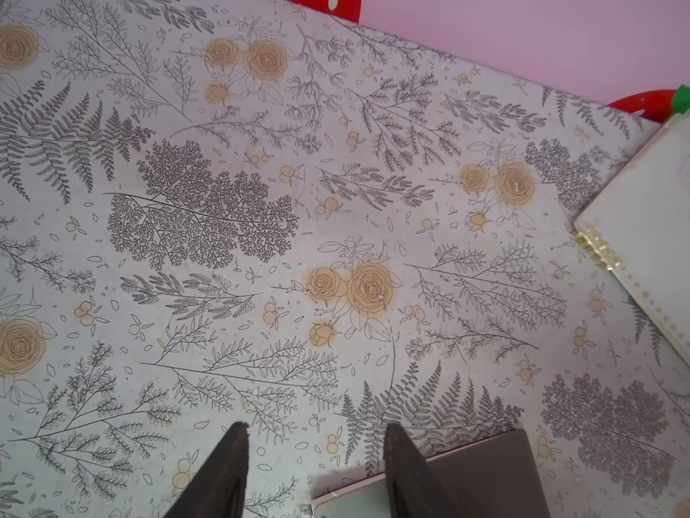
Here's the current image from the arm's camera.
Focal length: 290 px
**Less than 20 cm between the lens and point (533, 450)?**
No

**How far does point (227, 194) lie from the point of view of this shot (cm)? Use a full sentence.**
The distance from the camera to point (227, 194) is 25.0 cm.

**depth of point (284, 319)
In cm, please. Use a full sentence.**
From the viewpoint of this photo, point (284, 319) is 24.0 cm away.

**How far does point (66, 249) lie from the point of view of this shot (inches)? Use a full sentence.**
The depth of point (66, 249) is 8.6 in.

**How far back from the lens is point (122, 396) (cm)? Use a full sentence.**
From the lens, point (122, 396) is about 20.9 cm away.

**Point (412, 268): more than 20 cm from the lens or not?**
Yes

